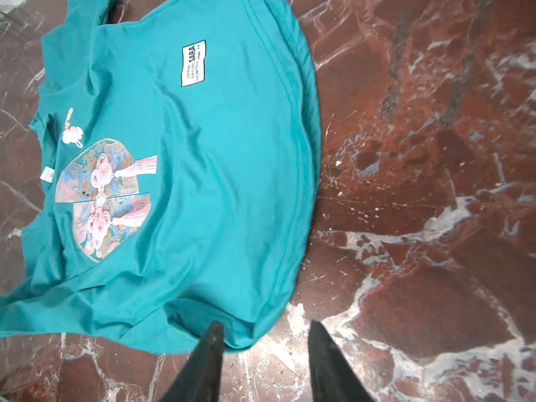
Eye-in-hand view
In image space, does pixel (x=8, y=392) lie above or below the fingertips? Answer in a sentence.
Pixel (x=8, y=392) appears below the fingertips in the photo.
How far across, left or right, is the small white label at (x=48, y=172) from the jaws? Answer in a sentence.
The left/right displacement of the small white label at (x=48, y=172) relative to the tool tip is 0.340 m left.
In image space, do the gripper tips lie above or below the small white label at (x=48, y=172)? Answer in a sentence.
In the image, the gripper tips are below the small white label at (x=48, y=172).
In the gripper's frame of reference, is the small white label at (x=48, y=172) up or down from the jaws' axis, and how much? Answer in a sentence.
The gripper's vertical error to the small white label at (x=48, y=172), expressed in its own frame, is 0.035 m down.
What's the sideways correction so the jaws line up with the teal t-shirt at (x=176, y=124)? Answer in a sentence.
The left/right gap between the gripper fingers and the teal t-shirt measures 0.102 m left.
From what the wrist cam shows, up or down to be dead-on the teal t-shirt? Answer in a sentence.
In this camera frame, the fingers aim at the teal t-shirt once they move up.
